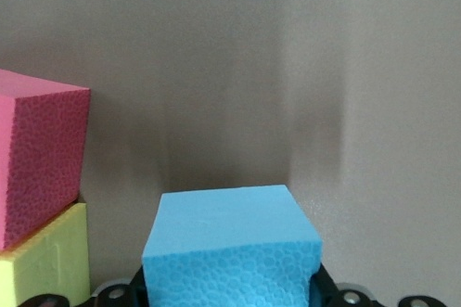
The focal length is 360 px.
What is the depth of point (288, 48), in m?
0.179
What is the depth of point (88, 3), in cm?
17.4
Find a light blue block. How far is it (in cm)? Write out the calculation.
Pixel: (231, 257)
Edges: (144, 271), (315, 271)
Size in the image = 315 - 144 = 171 px
Real size: about 5.9 cm
Distance from the camera = focal length * real size / size in the image = 360 * 5.9 / 171 = 12.4 cm
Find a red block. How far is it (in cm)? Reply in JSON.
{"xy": [20, 122], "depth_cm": 13.1}
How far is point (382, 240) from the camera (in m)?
0.198
